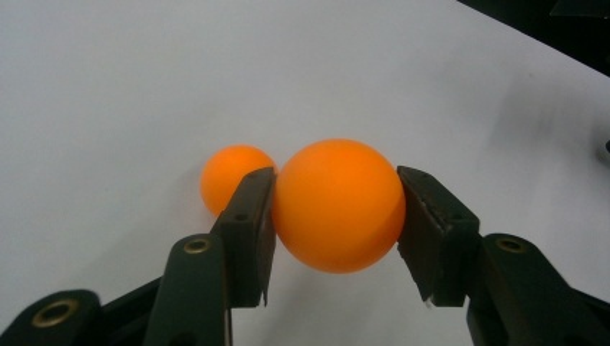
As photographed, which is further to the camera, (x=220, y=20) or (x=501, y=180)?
(x=220, y=20)

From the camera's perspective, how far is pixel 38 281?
0.444 feet

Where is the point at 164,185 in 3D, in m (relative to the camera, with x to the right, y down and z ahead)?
(-0.078, 0.007, 0.173)

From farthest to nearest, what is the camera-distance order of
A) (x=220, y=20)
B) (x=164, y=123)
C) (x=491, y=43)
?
(x=491, y=43) > (x=220, y=20) > (x=164, y=123)

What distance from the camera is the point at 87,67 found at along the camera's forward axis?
0.686 ft

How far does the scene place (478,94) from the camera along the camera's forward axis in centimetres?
28.4

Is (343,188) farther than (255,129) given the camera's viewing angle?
No

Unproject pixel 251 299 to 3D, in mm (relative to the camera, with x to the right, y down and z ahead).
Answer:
(-13, 30, 75)

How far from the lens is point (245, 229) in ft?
0.24

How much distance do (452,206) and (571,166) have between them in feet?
0.87

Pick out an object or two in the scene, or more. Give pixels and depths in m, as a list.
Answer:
- orange ball (338,205): 0.071 m

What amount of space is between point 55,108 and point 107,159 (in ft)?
0.17

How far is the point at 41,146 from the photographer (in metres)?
0.17

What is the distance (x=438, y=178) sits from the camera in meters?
0.22

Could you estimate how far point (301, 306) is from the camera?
152 mm

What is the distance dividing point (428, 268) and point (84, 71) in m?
0.24

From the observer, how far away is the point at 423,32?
0.33 metres

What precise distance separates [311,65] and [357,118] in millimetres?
64
